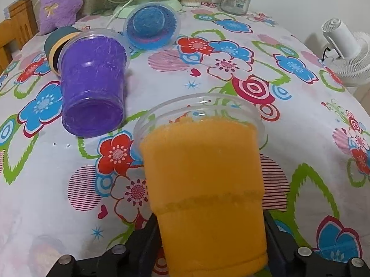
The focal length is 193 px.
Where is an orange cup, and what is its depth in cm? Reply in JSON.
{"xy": [205, 194], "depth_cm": 8.1}
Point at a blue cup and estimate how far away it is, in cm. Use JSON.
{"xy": [151, 26], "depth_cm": 23.1}
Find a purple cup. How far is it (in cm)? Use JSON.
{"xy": [94, 91], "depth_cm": 11.2}
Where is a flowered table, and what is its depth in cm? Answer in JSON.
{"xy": [318, 132], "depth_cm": 19.6}
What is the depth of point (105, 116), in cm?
13.5
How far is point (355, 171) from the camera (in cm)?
17.7
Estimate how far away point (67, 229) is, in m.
0.107
